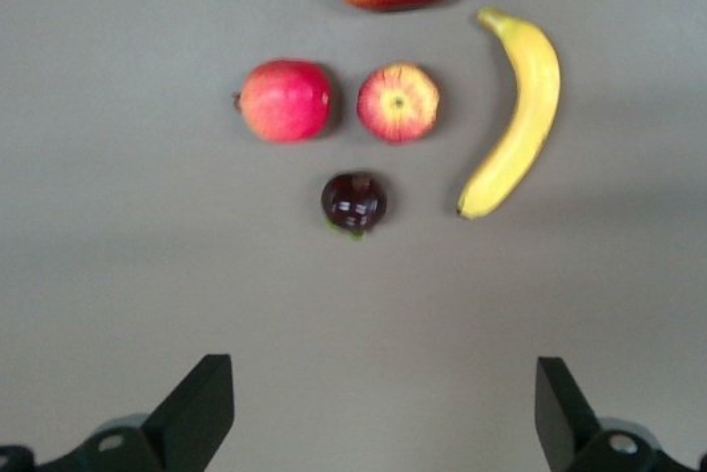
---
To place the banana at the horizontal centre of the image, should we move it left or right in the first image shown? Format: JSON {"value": "left"}
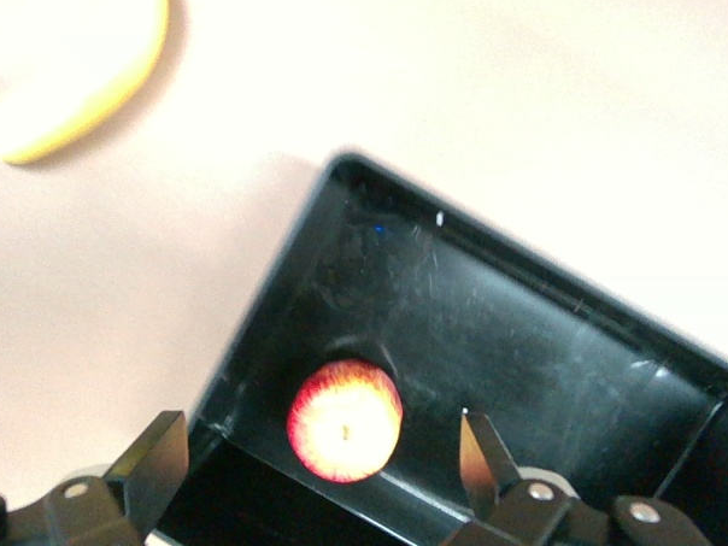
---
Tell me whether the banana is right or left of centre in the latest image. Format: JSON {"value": "left"}
